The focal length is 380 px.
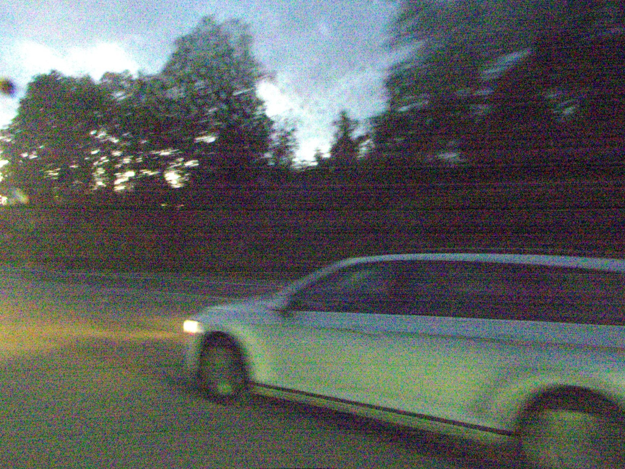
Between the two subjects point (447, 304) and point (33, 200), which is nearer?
point (447, 304)

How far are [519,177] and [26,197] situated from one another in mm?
69781

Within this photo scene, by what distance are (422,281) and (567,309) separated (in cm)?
172

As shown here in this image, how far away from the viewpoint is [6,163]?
57985 mm

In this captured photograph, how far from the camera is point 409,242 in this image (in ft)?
58.8

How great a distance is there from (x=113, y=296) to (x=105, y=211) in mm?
46089

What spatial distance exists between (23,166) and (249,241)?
55655 mm

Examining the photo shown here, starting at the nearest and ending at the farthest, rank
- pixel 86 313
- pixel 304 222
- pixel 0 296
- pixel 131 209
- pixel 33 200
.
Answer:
1. pixel 86 313
2. pixel 0 296
3. pixel 304 222
4. pixel 131 209
5. pixel 33 200

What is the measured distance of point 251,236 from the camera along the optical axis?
27.0m

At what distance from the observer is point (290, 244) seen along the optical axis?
24594mm

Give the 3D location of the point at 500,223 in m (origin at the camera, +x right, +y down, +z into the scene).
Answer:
(9.08, -0.50, 18.91)

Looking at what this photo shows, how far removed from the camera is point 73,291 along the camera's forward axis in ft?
40.5

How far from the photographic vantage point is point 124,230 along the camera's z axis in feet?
114

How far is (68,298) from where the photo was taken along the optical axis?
10601mm

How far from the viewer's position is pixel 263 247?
83.0ft

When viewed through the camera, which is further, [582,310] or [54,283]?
[54,283]

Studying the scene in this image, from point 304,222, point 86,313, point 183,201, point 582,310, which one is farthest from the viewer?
point 183,201

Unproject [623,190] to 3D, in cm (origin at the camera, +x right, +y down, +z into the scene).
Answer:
(1373, -184, 1758)

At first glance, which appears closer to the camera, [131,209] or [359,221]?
[359,221]

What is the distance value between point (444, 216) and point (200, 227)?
60.0 feet

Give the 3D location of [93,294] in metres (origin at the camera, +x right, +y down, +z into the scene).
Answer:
(-6.83, 1.81, 11.69)

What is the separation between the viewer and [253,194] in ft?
136

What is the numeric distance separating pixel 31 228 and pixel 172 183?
1850cm
